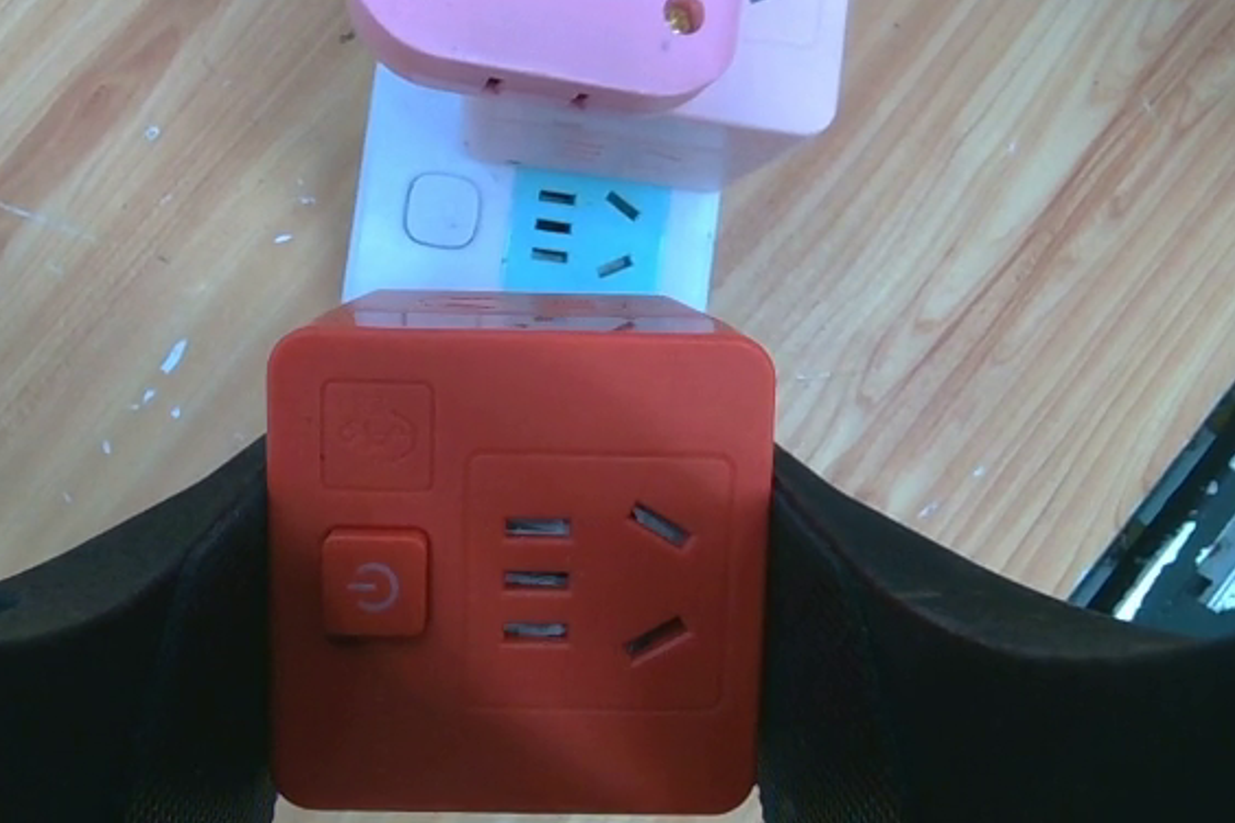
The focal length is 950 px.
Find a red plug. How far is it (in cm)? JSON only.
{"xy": [522, 436], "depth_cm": 10.8}
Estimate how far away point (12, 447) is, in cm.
22.3
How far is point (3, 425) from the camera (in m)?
0.223
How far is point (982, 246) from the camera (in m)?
0.242
